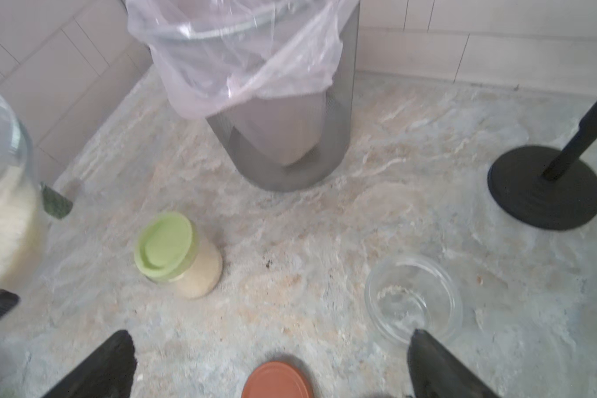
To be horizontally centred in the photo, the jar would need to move right.
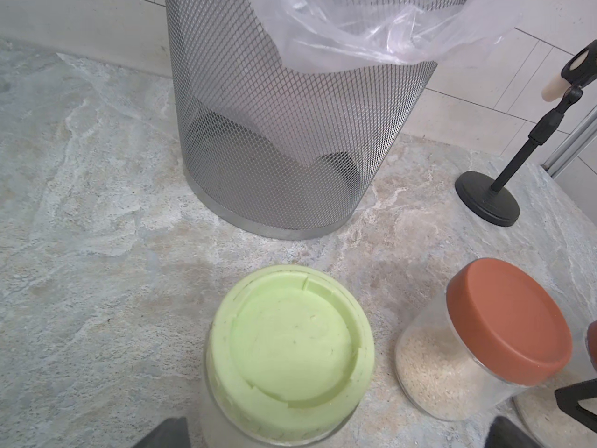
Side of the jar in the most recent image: right.
